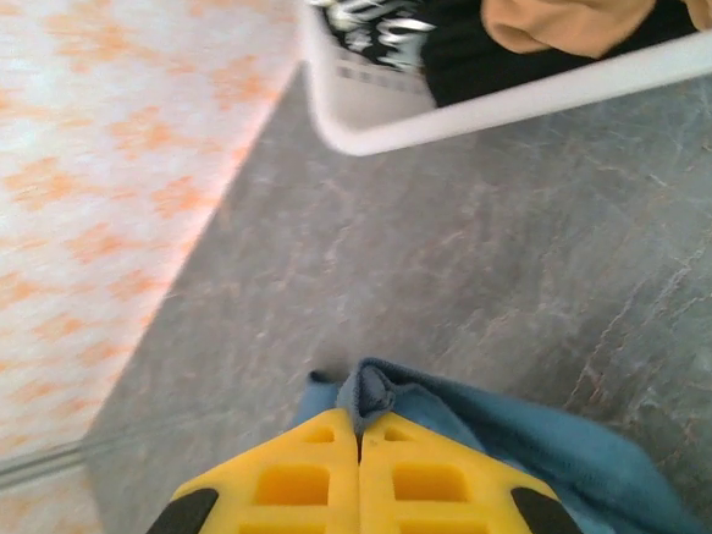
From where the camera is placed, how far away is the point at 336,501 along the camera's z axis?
0.203ft

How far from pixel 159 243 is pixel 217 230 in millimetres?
77

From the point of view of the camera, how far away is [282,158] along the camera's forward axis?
1.456 feet

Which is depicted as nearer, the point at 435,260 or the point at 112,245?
the point at 435,260

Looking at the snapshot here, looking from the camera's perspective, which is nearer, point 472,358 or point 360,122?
point 360,122

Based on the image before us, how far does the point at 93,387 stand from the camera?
69.8 centimetres

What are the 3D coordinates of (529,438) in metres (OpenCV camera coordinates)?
(0.059, 0.058, 0.162)

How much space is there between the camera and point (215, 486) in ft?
0.21

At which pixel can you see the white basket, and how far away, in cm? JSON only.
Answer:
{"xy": [479, 105], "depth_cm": 20.4}

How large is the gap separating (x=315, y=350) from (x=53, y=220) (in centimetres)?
27.0

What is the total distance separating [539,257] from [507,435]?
0.16 m

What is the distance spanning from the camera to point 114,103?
1.249ft

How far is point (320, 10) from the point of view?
0.828 feet

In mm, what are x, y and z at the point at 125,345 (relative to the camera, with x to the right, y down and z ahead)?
(-312, 105, 648)

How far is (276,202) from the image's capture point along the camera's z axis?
45.1cm

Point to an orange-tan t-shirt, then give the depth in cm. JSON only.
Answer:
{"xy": [589, 3], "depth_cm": 19.3}

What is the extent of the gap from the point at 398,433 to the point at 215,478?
0.03 m

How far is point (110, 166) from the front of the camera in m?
0.42

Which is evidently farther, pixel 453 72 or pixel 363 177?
pixel 363 177
